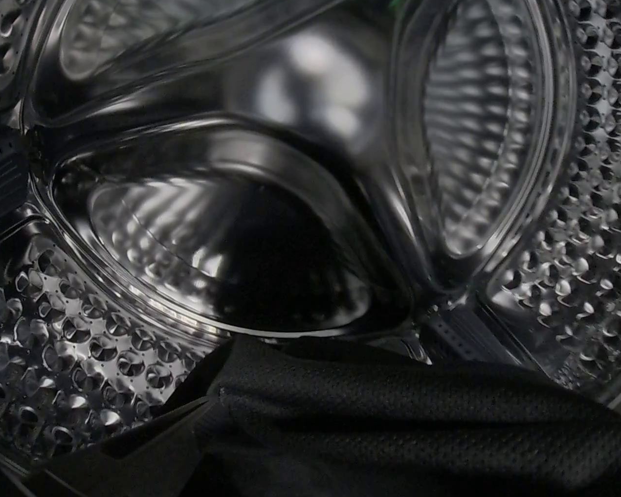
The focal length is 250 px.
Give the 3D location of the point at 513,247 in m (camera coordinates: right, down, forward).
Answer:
(0.225, -0.005, 0.230)

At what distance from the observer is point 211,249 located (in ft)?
0.72

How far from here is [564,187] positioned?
0.18 meters

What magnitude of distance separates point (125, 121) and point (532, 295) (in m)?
0.38

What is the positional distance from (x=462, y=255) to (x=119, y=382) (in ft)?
1.14

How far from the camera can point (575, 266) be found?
0.16m

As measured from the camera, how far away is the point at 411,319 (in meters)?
0.26

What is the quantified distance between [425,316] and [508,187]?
180mm

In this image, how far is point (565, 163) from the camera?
17.5 cm

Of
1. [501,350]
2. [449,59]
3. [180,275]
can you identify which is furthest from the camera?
[180,275]

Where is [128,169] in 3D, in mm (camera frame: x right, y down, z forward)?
(-141, -62, 173)

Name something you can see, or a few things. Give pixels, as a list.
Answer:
- dimpled steel drum (617, 139)
- black mesh cloth (421, 442)

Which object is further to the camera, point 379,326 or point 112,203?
point 379,326

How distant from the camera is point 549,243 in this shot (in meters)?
0.19

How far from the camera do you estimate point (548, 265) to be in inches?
7.27

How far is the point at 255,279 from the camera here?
23.5 cm

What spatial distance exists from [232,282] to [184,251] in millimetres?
53

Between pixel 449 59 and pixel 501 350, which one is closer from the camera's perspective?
pixel 449 59
